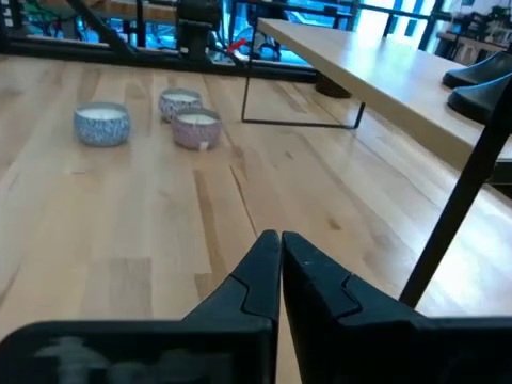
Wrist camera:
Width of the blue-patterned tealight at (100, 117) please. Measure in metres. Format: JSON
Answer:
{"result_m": 0.056}
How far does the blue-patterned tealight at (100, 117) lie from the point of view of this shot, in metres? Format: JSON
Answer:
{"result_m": 0.379}
